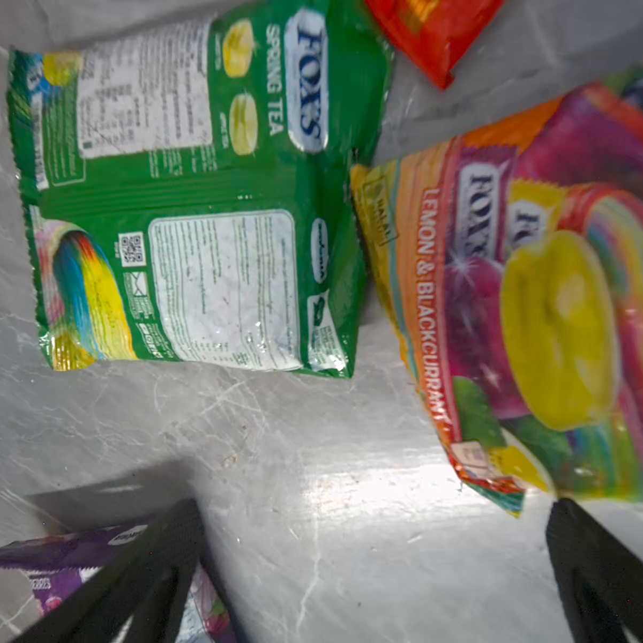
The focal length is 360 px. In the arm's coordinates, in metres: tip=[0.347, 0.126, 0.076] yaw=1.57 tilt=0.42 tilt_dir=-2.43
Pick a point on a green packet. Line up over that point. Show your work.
Green packet: pixel (190, 135)
Going straight down, the gripper lands at: (410, 415)
Error right in the image: about -0.076 m
Error up in the image: about 0.104 m
Image right, in the arm's axes = (cos(yaw), sin(yaw)) = (cos(1.57), sin(1.57)) = (0.001, 1.000)
Image up, in the arm's axes = (-sin(yaw), cos(yaw)) = (-1.000, 0.001)
Move = error right * image right + error up * image up = -0.076 * (0.001, 1.000) + 0.104 * (-1.000, 0.001) = (-0.104, -0.076) m
New position = tip + move = (0.347, 0.126) + (-0.104, -0.076) = (0.243, 0.050) m
Length of the move = sqrt((-0.104)^2 + (-0.076)^2) = 0.129 m
Lined up before moving (within 0.02 m)? 0.129 >= 0.02, so no
